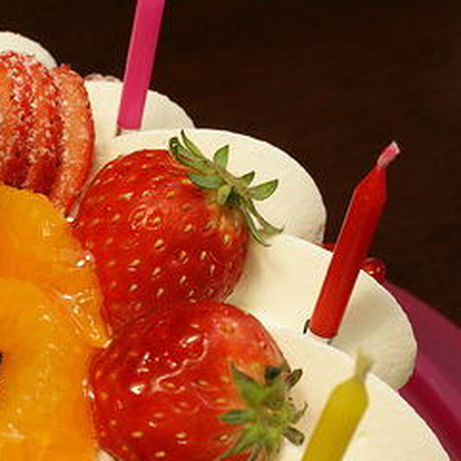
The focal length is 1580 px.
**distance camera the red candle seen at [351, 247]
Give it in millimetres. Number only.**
282

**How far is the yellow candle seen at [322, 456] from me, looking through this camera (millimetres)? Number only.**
232

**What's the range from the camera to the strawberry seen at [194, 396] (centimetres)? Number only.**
26.4

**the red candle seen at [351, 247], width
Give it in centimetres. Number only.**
0.5

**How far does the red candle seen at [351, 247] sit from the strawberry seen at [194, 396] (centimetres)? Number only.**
4.3

